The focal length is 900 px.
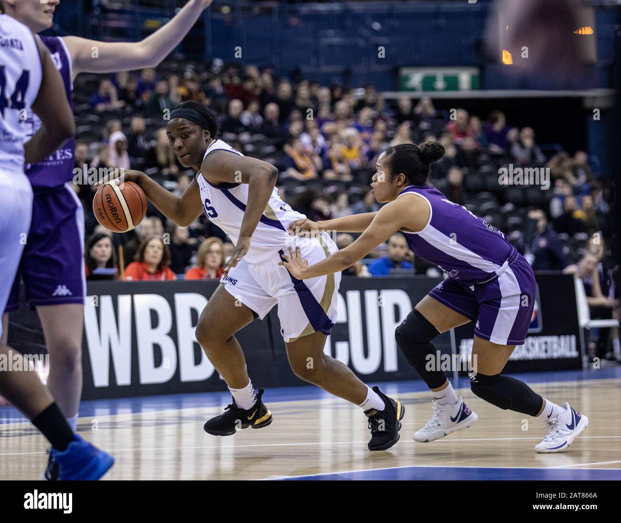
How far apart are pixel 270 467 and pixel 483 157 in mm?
14101

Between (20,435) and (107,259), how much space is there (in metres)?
3.14

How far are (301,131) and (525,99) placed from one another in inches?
355

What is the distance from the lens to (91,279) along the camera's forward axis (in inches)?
352

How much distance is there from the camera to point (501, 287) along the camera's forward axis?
5.05 metres

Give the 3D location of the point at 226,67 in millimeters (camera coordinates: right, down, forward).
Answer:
(-1621, -3746, 17328)

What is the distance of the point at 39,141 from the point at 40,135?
2cm

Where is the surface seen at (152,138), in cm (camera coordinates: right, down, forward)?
(-242, -188, 1372)

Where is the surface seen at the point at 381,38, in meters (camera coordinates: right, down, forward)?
(1.72, -5.39, 21.73)

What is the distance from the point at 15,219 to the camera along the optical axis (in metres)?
3.11

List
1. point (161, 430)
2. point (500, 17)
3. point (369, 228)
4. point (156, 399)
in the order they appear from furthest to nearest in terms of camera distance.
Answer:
point (500, 17) > point (156, 399) > point (161, 430) > point (369, 228)

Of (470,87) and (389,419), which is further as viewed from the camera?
(470,87)

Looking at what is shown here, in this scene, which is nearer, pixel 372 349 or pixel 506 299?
pixel 506 299

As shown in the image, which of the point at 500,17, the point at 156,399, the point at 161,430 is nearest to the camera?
the point at 161,430

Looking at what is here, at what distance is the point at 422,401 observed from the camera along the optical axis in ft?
27.1

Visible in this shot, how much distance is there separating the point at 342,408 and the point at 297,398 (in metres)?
0.91

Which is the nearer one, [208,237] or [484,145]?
[208,237]

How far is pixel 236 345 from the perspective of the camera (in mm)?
5289

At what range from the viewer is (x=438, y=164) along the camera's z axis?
1623 centimetres

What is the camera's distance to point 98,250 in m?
9.12

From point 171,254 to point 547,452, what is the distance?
661cm

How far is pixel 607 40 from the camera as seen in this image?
2061cm

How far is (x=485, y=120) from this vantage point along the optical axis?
22812 mm
